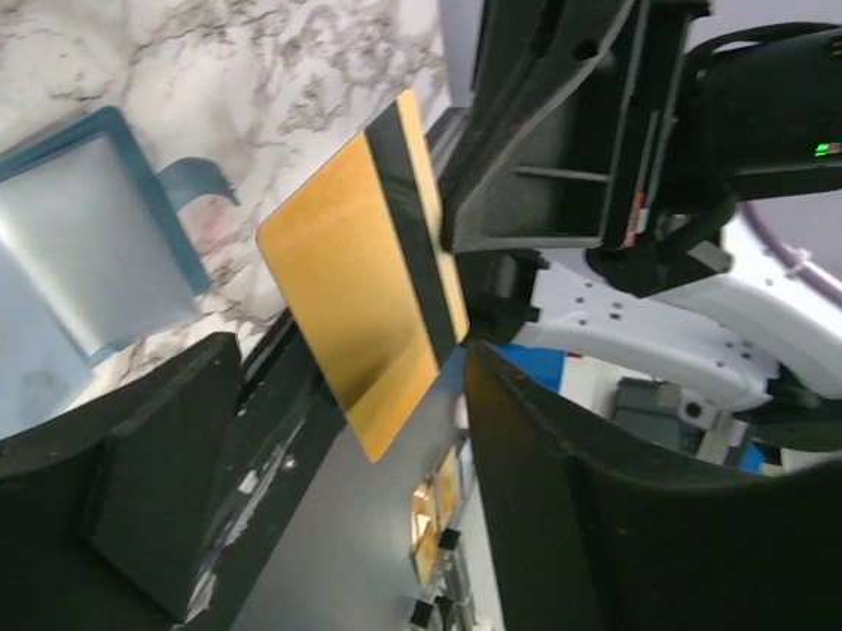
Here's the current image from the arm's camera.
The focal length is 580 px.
Operator: How far to go forward till I'm level with the tan credit card?
Robot: 0.8 centimetres
Operator: Gripper aimed at the tan credit card, within 4 centimetres?
Robot: yes
